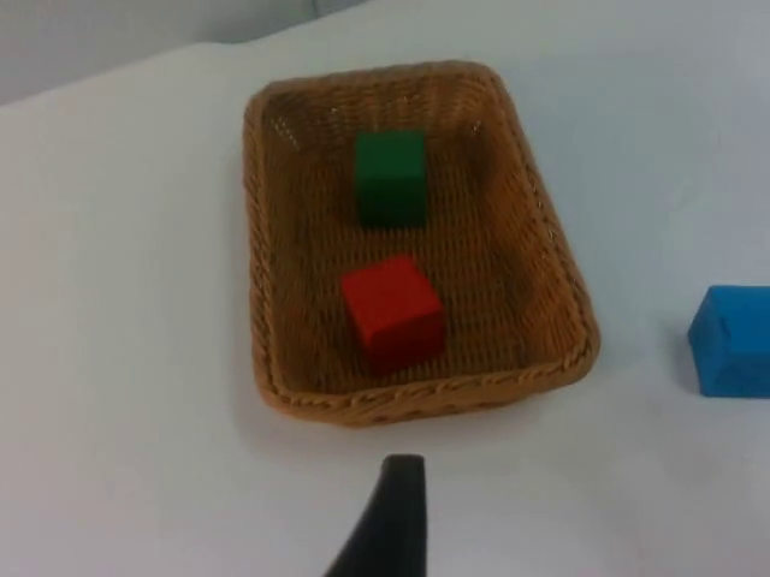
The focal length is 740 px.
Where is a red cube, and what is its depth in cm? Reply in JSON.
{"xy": [397, 315], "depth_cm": 43.5}
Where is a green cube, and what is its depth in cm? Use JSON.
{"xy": [391, 186], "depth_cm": 51.1}
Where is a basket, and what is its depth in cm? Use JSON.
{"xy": [490, 249], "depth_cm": 53.1}
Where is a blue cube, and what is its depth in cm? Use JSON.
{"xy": [728, 335], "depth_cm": 43.2}
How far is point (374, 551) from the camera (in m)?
0.085
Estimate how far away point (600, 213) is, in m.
0.562
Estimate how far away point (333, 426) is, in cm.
46.0
